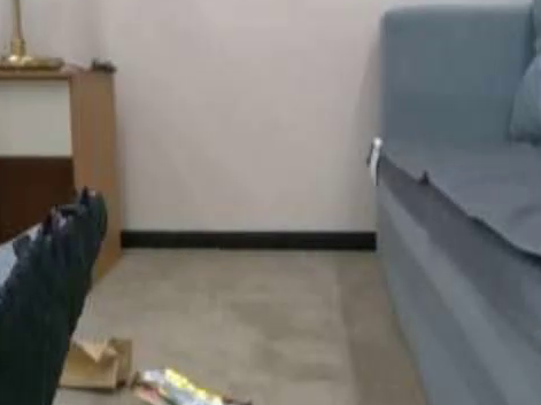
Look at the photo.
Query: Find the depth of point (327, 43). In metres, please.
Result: 1.767
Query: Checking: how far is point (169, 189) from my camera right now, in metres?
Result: 1.846
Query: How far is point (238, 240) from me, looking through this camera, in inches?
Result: 73.2
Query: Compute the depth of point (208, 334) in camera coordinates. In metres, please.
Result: 1.274
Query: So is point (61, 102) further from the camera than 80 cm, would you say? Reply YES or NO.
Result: YES
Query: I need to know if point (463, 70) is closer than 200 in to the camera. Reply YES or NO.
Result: YES
